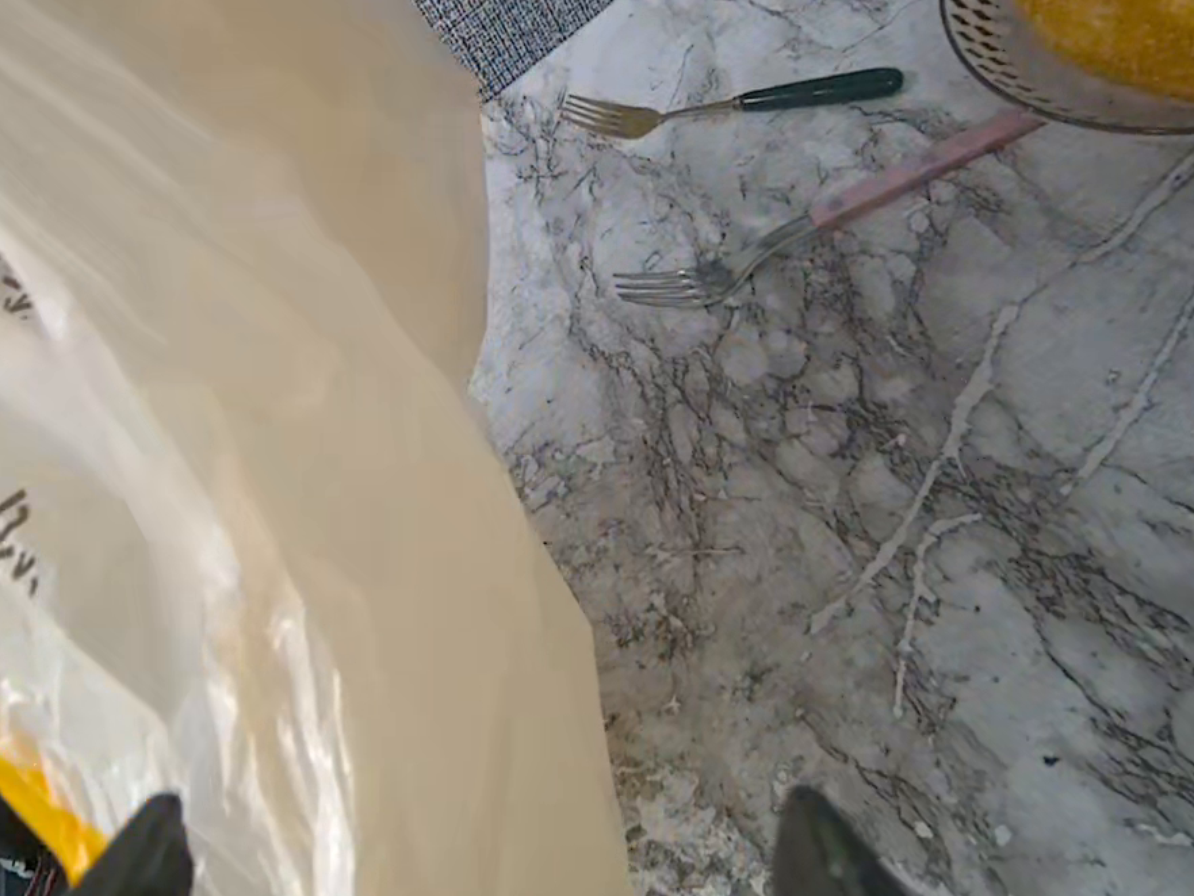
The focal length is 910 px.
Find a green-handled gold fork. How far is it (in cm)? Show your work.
Location: (600, 117)
Endpoints: (564, 121), (900, 90)
Span in pixels = sqrt((900 - 564)^2 + (121 - 90)^2) = 337 px
Physical span: about 20.5 cm
Depth = focal length * physical span / span in pixels = 910 * 20.5 / 337 = 55.4 cm
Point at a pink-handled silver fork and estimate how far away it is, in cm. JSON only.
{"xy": [699, 286], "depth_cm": 48.7}
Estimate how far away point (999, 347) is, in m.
0.391
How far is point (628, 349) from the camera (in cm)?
48.9
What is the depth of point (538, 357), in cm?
51.6
